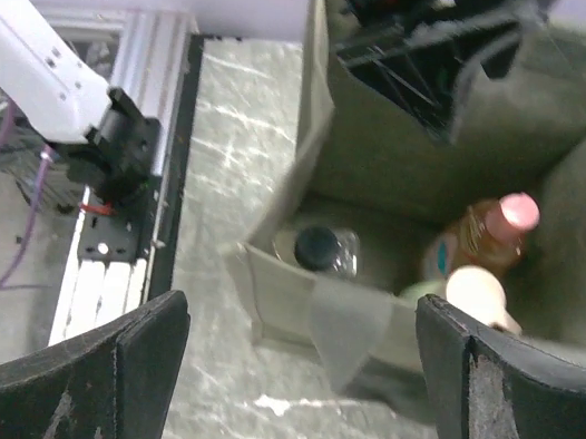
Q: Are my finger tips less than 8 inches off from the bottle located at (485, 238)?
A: no
